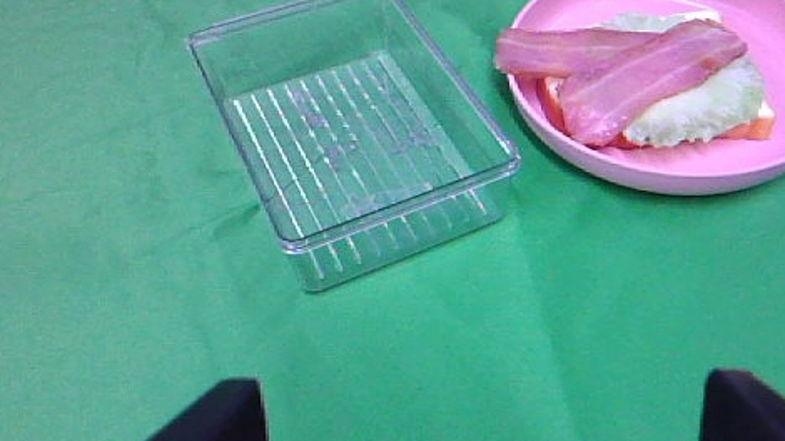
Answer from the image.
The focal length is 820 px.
gripper pushed 30 cm where it points... still short of the pink bacon strip at (603,101)? Yes or no? Answer: Yes.
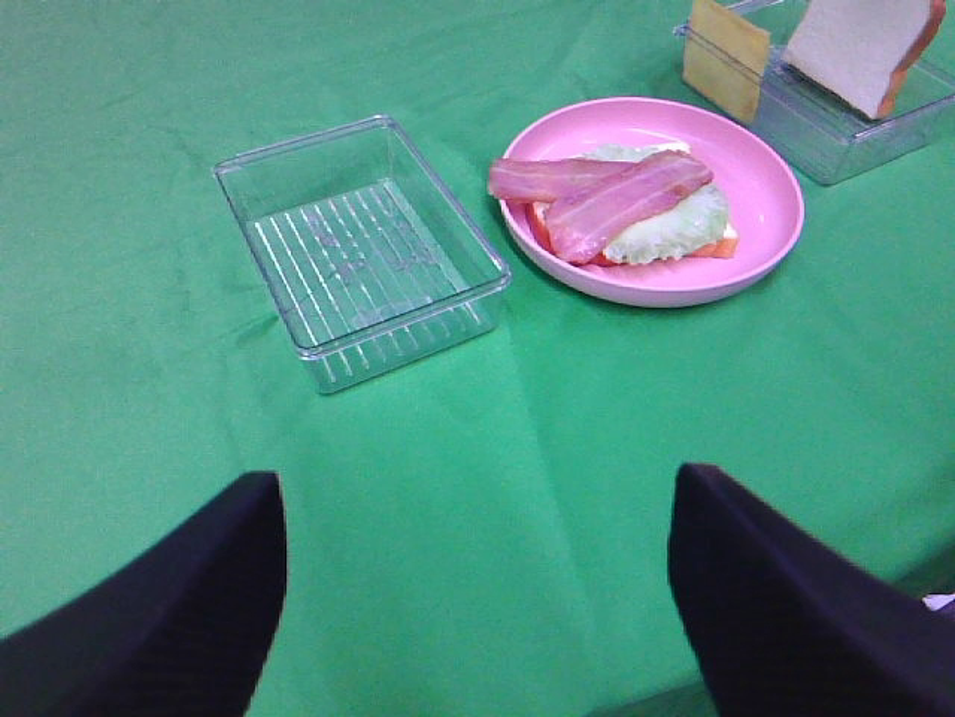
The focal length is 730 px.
gripper pushed 17 cm where it points... still short of the pink bacon strip at (585,220)? Yes or no? Answer: Yes.
